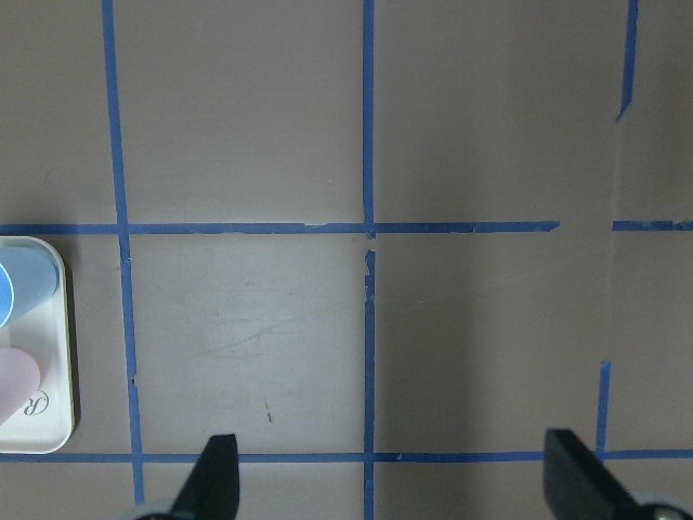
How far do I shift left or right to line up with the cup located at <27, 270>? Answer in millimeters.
Left by 301 mm

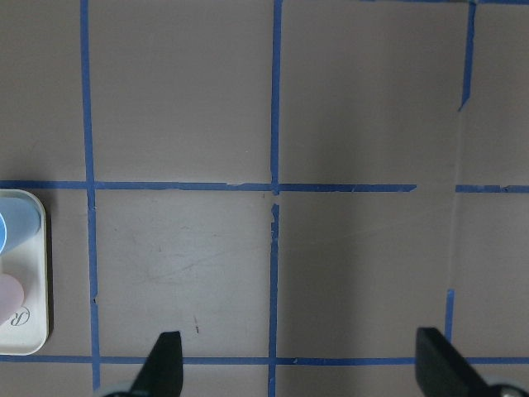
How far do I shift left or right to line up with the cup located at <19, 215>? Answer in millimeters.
Left by 311 mm

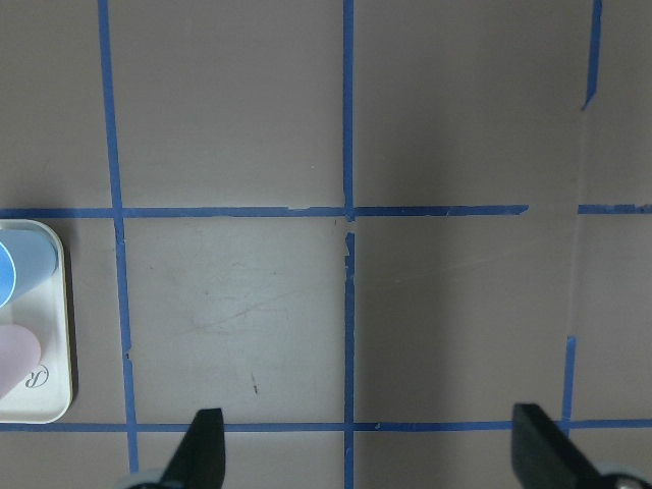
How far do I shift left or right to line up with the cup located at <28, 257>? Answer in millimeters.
Left by 298 mm

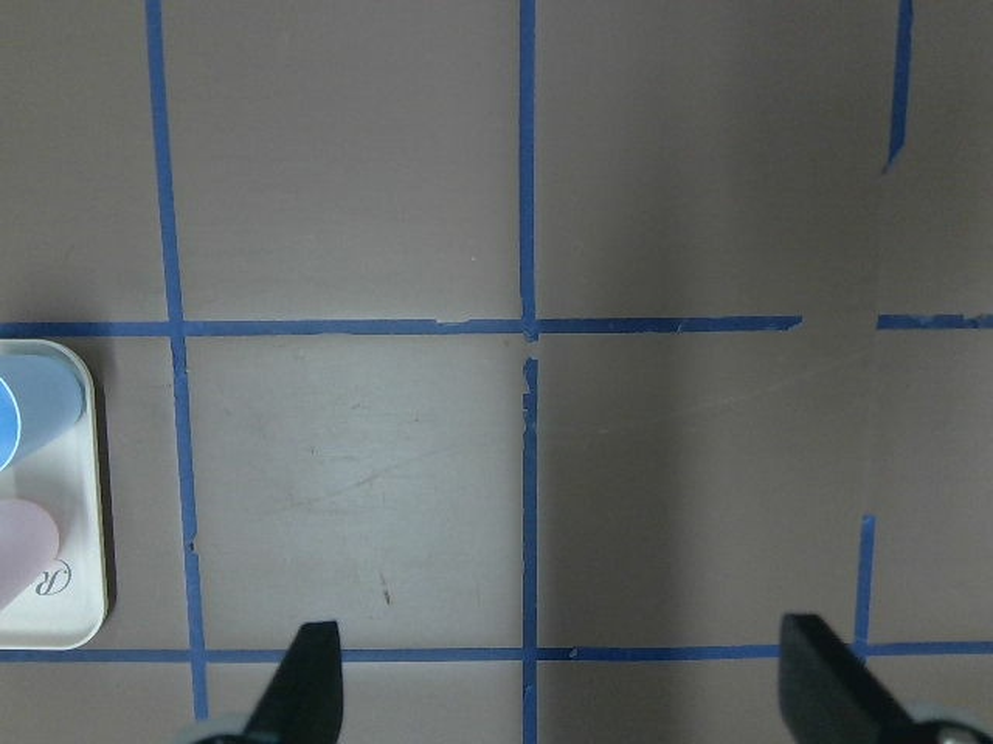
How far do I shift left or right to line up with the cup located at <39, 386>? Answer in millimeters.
Left by 301 mm

